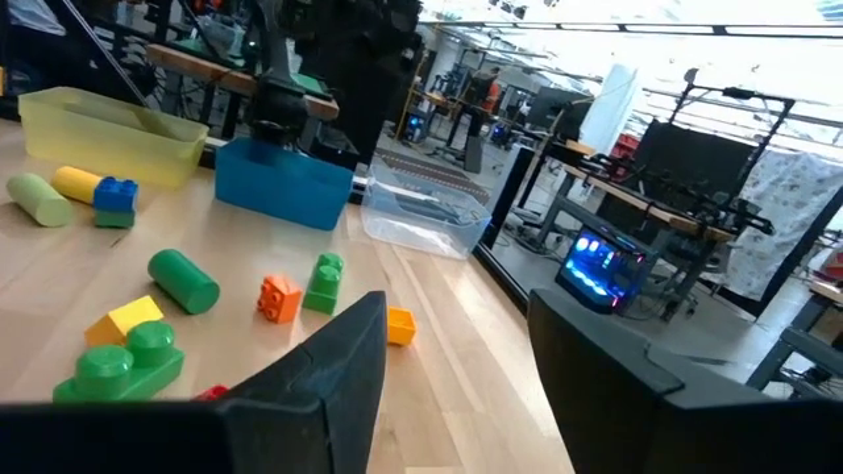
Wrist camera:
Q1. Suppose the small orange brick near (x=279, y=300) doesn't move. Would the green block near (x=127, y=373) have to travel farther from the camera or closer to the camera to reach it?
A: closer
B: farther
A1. B

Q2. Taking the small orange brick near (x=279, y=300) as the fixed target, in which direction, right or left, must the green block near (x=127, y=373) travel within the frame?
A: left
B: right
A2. B

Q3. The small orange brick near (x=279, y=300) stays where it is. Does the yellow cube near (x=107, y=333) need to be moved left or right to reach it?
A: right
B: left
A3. A

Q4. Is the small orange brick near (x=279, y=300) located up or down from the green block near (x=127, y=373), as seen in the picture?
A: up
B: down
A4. A

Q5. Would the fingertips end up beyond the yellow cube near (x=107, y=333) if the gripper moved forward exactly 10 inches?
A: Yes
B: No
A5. A

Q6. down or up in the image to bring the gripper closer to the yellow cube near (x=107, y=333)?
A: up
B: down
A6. B

